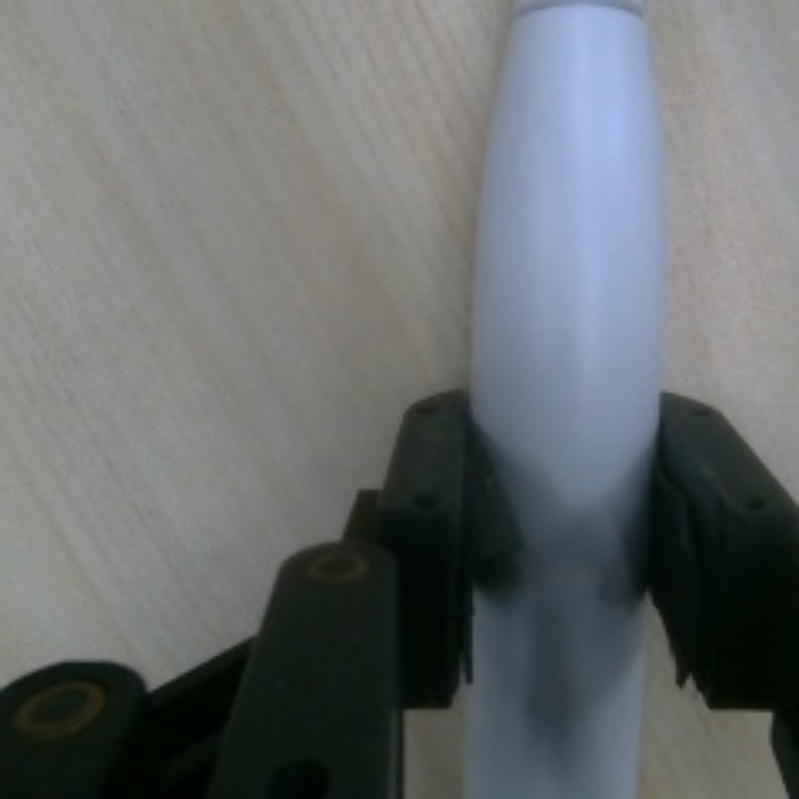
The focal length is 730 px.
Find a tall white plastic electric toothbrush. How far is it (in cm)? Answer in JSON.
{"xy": [564, 361], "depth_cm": 8.3}
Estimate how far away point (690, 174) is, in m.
0.107
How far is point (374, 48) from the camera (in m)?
0.102
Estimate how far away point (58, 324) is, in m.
0.108
